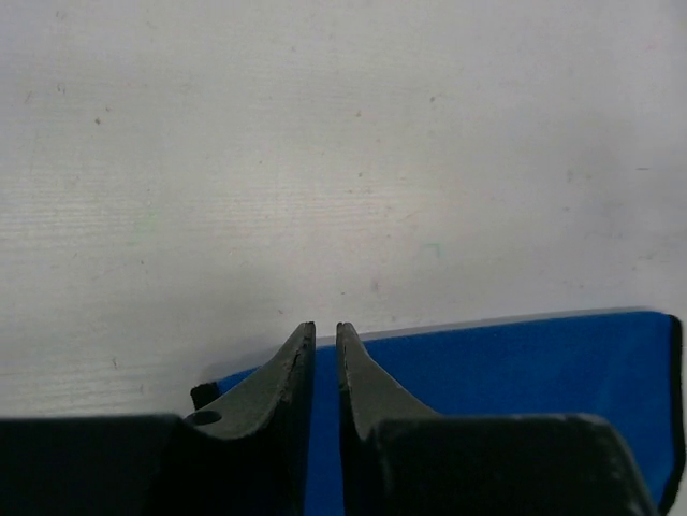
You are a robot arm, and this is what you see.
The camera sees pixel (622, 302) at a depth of 26.6 cm.
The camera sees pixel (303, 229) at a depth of 20.3 cm.
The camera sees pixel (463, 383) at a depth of 22.3 cm.
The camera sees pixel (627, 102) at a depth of 27.1 cm.
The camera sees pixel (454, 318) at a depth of 22.8 cm.
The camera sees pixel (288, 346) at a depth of 11.7 cm.
